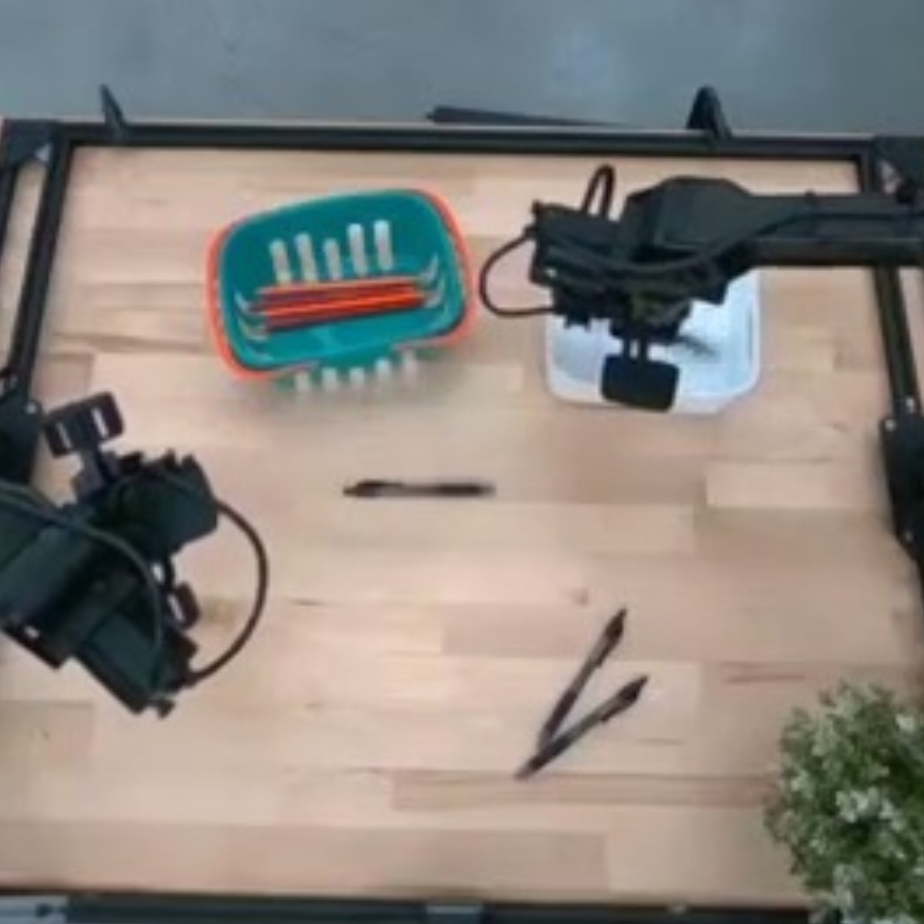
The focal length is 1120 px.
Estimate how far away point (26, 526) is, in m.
0.63
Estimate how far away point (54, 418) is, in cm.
78.6
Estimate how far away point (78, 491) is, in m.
0.81
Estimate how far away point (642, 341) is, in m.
0.96
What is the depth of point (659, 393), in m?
0.94
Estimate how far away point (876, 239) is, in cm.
71.5
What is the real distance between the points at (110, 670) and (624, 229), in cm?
47.1
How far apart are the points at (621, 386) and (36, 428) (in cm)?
46.7
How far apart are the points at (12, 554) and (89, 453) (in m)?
0.17
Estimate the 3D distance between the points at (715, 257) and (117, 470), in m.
0.45
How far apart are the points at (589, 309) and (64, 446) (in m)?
0.43
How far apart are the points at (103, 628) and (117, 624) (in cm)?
0.8
